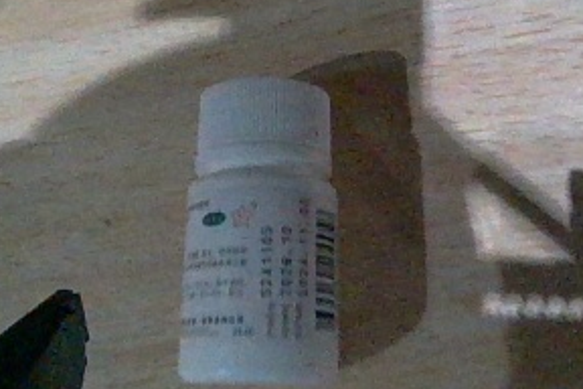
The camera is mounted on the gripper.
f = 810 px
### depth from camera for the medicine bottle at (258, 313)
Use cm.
14.6 cm

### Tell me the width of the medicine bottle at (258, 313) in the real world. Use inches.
1.1 in

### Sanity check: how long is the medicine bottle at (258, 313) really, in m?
0.056 m

